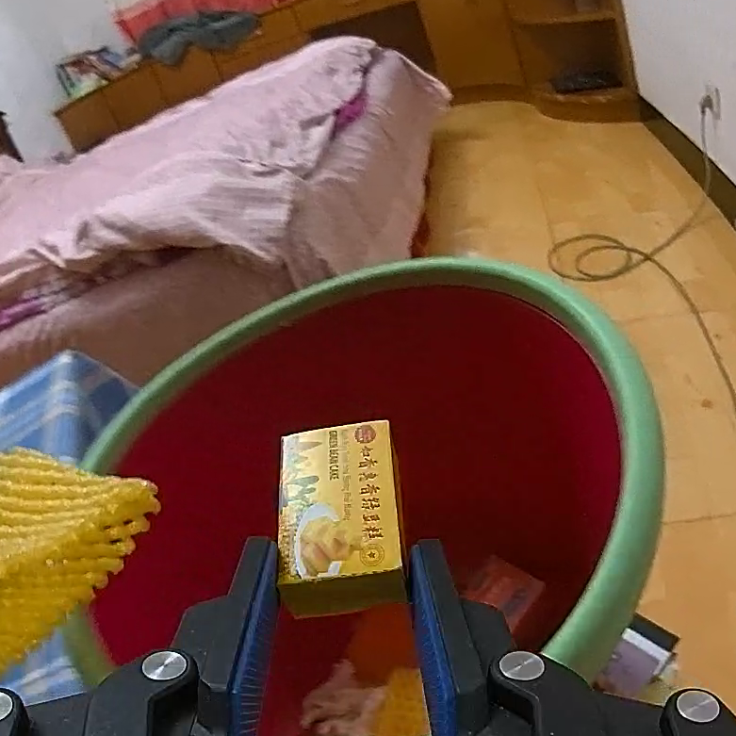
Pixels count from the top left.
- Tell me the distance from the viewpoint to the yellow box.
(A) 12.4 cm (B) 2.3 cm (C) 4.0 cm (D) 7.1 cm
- (A) 12.4 cm
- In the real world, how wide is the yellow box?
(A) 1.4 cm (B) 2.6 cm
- (B) 2.6 cm
